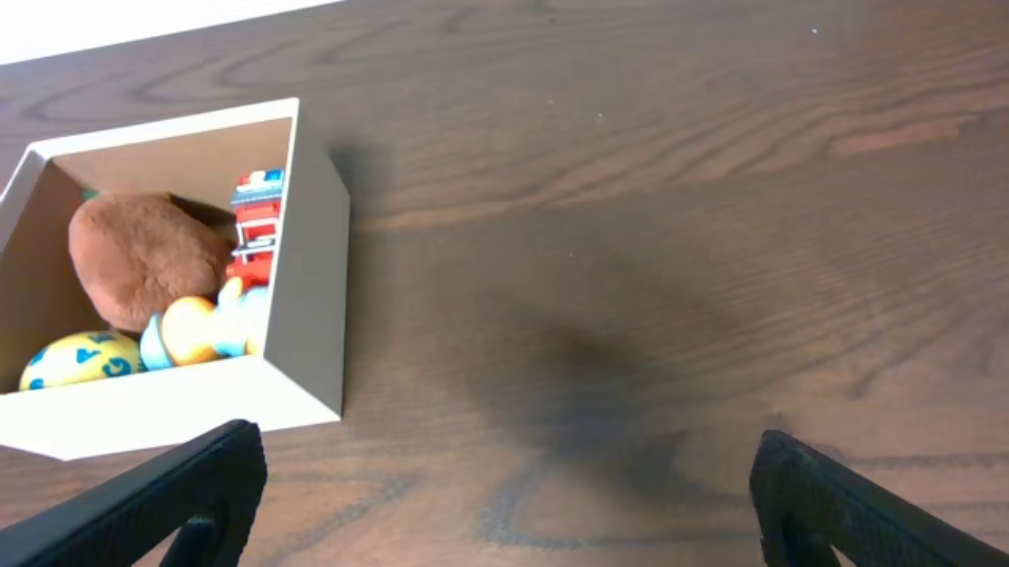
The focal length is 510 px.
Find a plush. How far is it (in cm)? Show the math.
Position in the image: (148, 254)
Endpoints: (122, 195), (173, 300)
Size in pixels = sqrt((173 - 122)**2 + (300 - 195)**2) = 117 px
True size ~ 7.4 cm
Depth = focal length * true size / size in pixels = 510 * 7.4 / 117 = 32.3 cm
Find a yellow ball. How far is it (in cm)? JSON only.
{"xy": [186, 322], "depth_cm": 30.8}
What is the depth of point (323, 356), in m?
0.306
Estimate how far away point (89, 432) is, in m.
0.286
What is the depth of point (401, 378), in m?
0.332
